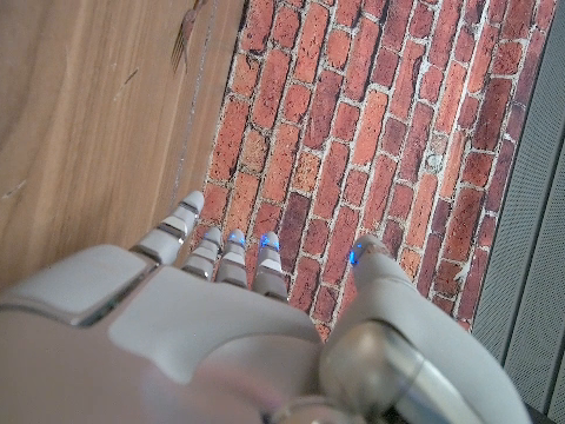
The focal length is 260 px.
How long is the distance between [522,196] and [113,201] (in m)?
1.817

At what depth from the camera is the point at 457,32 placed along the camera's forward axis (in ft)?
2.513

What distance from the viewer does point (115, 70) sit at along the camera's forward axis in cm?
15.9

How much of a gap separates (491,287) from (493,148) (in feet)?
3.133

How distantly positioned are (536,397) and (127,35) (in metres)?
1.844

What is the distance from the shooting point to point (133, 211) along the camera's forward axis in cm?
23.5

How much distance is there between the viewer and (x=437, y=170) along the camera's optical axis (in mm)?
765

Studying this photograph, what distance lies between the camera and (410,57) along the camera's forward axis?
2.412ft

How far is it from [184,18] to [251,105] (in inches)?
15.49

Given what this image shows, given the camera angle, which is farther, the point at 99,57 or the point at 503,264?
the point at 503,264

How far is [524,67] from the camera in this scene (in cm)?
78.5

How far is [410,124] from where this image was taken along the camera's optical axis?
0.741 m

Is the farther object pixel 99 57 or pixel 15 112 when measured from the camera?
pixel 99 57

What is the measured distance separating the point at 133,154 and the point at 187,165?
8.01 inches

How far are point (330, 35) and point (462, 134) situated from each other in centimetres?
44.1

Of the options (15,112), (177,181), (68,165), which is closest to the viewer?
(15,112)

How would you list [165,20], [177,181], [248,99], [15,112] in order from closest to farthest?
[15,112]
[165,20]
[177,181]
[248,99]

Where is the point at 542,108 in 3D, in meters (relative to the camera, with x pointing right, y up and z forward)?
(1.267, 0.466, 1.443)

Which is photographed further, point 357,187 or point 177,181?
point 357,187

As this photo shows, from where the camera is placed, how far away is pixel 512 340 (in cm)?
141.1

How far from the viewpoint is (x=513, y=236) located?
1.438m

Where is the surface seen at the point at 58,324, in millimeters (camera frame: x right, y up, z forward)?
(-46, -22, 49)

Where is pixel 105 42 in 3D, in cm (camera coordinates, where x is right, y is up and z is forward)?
(-10.1, 8.9, 14.2)
